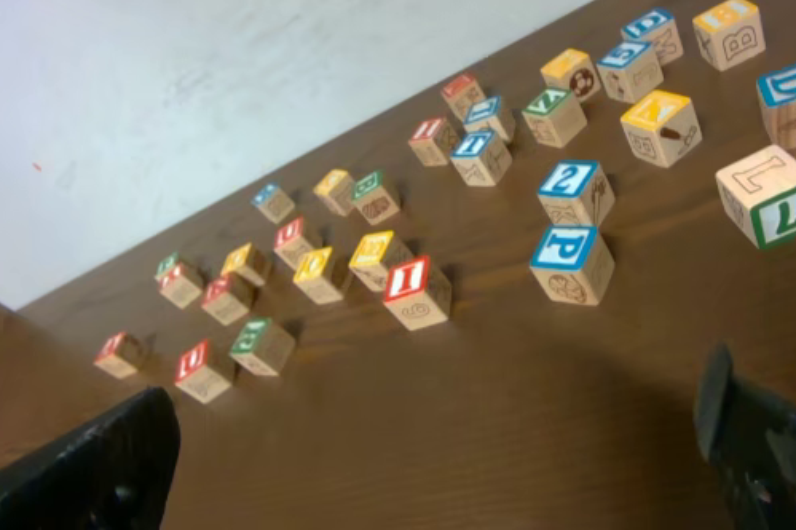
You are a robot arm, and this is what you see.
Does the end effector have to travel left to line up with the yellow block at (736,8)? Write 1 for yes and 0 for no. 0
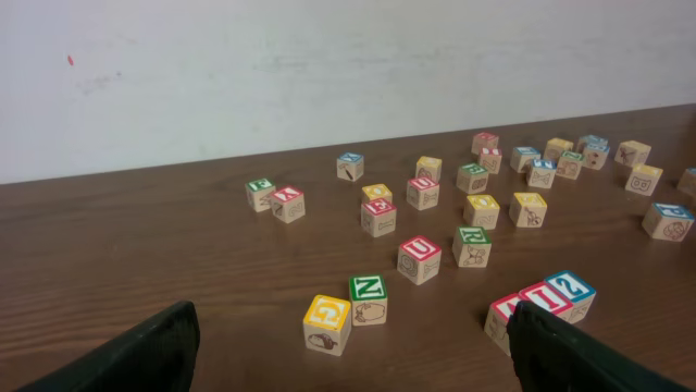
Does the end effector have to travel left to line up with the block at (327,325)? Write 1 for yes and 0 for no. 1
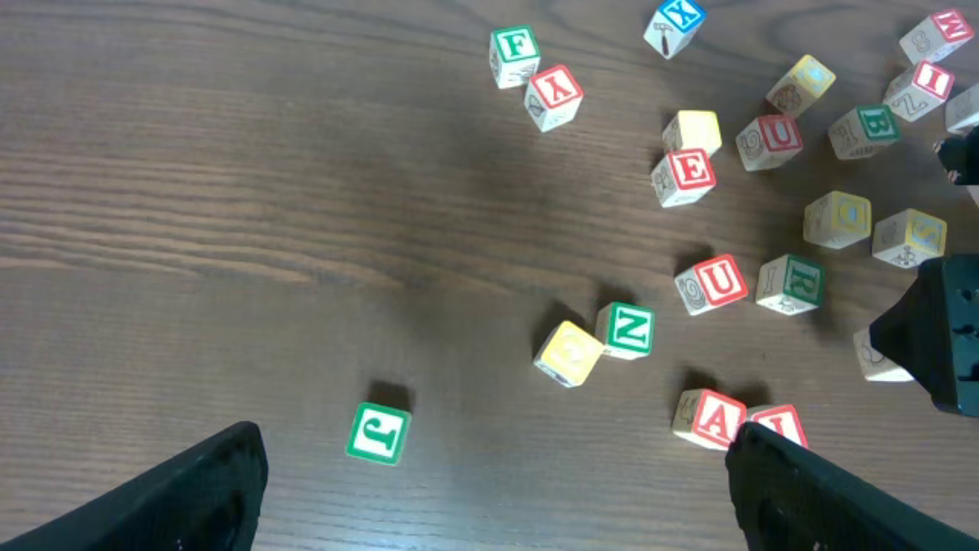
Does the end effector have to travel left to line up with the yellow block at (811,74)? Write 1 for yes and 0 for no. 0
